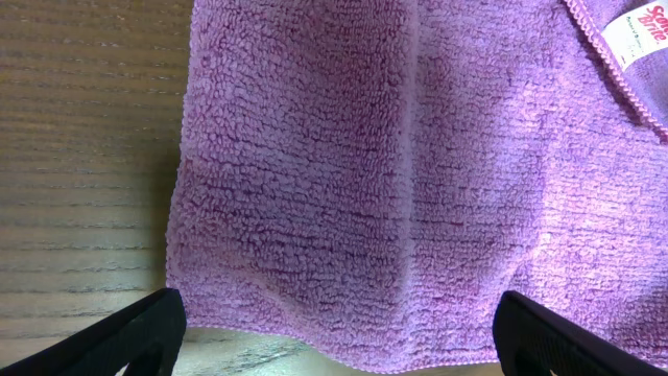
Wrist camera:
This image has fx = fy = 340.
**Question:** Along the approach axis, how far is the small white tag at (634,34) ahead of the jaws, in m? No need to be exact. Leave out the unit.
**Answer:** 0.10

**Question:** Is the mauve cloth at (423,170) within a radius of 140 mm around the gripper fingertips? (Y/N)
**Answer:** Y

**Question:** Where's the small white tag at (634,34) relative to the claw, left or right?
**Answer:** right

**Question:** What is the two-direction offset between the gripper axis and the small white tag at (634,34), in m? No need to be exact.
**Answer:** right: 0.14, up: 0.07

